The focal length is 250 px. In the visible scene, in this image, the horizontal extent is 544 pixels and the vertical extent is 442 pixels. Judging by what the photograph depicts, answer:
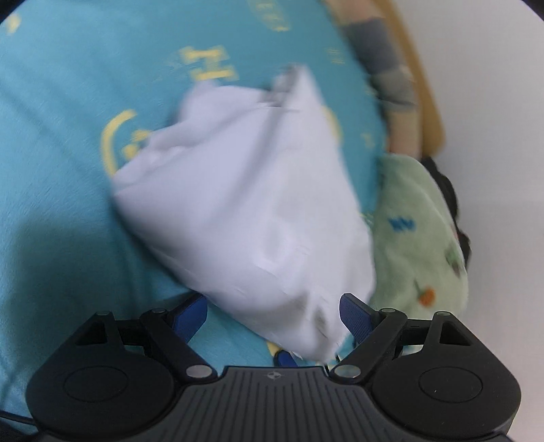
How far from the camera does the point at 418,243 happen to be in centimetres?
42.8

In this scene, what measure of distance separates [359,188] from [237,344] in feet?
1.130

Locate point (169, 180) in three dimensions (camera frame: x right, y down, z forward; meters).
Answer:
(-0.051, -0.027, 0.113)

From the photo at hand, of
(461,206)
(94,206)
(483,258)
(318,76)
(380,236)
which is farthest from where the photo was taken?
(461,206)

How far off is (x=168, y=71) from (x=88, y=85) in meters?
0.065

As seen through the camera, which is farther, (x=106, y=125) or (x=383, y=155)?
(x=383, y=155)

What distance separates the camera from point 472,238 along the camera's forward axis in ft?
3.028

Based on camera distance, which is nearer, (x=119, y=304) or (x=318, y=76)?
(x=119, y=304)

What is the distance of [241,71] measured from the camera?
0.681 ft

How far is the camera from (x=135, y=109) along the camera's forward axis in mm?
132

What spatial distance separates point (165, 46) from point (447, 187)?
111.6 centimetres

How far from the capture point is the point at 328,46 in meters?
0.391

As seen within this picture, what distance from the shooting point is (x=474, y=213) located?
1.009 metres

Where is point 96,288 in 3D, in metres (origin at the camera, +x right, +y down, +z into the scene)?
(-0.100, 0.029, 0.114)

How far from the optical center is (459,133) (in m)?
0.863

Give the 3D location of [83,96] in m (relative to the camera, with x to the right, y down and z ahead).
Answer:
(-0.116, -0.085, 0.102)

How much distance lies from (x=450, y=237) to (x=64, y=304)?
59.5 cm

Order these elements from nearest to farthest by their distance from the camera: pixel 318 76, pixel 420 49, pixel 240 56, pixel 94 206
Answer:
pixel 94 206 → pixel 240 56 → pixel 318 76 → pixel 420 49

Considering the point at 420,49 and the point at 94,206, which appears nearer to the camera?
the point at 94,206

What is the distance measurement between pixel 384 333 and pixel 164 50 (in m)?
0.229

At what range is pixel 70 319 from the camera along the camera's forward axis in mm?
99

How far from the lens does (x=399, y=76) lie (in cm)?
54.3

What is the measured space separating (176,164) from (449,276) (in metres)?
0.504
